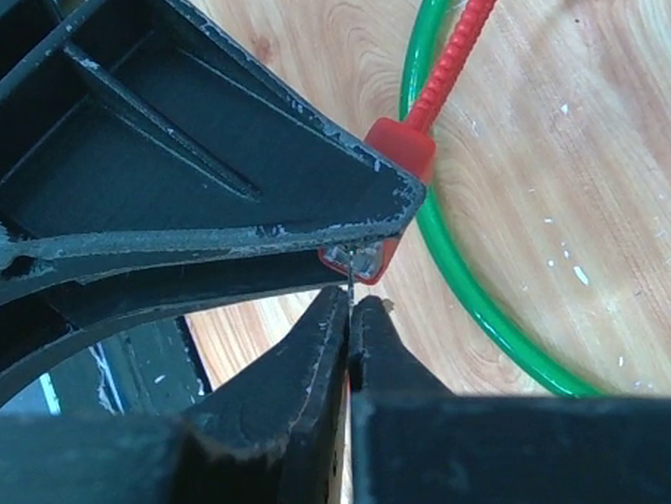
Tell me the distance between the camera and pixel <596, 27>. Give it in metres. Format: JSON Answer: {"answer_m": 0.249}
Estimate how far pixel <596, 27> lies from pixel <367, 0> in the physical scene. Give it in metres. Format: JSON Answer: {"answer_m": 0.110}
Tell me the distance from the viewpoint to pixel <273, 268>. Give it in metres. Format: JSON Answer: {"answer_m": 0.172}
At what distance from the camera does pixel <213, 301> appear? Give it in metres. Format: JSON Answer: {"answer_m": 0.171}
whats closer to the camera pixel <235, 279> or pixel <551, 96>
Format: JSON Answer: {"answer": "pixel <235, 279>"}
Are the camera and pixel <527, 25> more than 0.2 meters apart? Format: JSON Answer: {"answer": true}
i need the depth for pixel <367, 0>
Give it in metres. Format: JSON Answer: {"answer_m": 0.301}
Checking: how far is pixel <551, 96> from pixel <213, 301>? Give it in metres. Format: JSON Answer: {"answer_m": 0.172}
